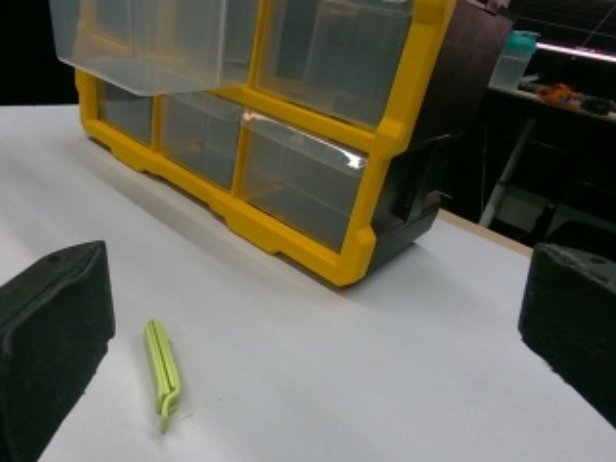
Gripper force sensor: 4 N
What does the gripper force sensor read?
The gripper force sensor reads 4 N.
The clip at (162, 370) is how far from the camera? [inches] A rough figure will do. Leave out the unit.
8
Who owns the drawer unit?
I can't tell who owns the drawer unit from a photo.
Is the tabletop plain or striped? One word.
Plain
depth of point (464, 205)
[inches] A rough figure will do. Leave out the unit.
73
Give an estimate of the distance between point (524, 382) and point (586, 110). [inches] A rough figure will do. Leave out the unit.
50
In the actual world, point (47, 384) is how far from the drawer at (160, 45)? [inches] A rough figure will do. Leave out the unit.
10
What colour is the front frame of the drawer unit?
The front frame of the drawer unit is yellow.
